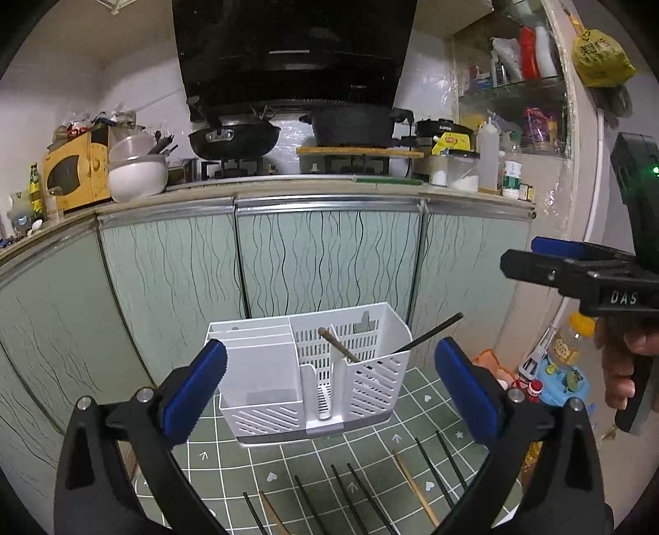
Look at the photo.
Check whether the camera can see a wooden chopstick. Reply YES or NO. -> YES
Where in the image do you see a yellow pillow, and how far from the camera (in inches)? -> There isn't a yellow pillow in this view.
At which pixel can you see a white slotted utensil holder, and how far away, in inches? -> (x=313, y=375), 10.6 in
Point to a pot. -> (x=352, y=122)
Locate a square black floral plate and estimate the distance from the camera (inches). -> No square black floral plate in view, so I can't say.
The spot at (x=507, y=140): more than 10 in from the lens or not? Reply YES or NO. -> YES
